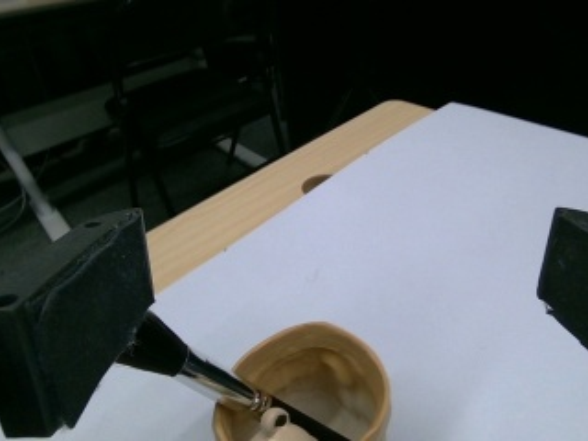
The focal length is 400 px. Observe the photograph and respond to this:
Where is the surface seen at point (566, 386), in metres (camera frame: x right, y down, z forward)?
(0.169, 0.103, 0.234)

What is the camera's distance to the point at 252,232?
1.226 ft

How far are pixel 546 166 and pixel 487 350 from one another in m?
0.258

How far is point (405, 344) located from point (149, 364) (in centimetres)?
17.9

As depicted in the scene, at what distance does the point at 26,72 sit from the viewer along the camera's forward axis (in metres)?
1.419

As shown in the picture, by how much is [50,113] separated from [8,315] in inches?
60.86

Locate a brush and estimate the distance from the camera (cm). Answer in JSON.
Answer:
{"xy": [204, 379], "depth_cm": 16.5}

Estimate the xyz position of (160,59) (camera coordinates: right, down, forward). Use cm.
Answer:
(-49.6, -60.3, 152.2)

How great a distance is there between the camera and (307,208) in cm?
39.3

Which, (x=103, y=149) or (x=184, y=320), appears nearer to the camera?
(x=184, y=320)

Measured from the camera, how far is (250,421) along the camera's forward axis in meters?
0.182

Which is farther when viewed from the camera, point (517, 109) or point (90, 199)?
point (90, 199)

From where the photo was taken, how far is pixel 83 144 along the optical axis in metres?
1.826

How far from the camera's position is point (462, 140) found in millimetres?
469

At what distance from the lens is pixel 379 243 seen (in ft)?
1.137

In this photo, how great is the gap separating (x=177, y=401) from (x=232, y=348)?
4.7 cm

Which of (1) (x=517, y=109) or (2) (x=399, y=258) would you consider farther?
(1) (x=517, y=109)

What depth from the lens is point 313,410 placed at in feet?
0.736
